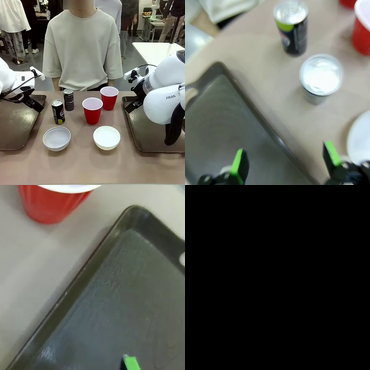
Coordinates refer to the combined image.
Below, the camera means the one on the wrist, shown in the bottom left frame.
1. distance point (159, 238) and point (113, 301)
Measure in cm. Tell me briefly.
Measured in 3D, the distance from point (159, 238) to point (113, 301) is 10.7cm.
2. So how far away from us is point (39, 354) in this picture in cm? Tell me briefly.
Point (39, 354) lies at roughly 25.5cm from the camera.
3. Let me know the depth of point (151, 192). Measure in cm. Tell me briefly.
The distance from the camera to point (151, 192) is 34.6cm.
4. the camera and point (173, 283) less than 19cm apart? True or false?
False
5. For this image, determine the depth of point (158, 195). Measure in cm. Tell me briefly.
Seen from the camera, point (158, 195) lies at a depth of 34.8cm.
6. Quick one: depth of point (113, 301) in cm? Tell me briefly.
Along the camera's viewing axis, point (113, 301) is 29.1cm out.
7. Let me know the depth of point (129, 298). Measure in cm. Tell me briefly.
Point (129, 298) appears at a camera distance of 29.9cm.
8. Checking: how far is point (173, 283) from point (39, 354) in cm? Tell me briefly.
A string stretched from point (173, 283) to point (39, 354) would measure 19.5cm.
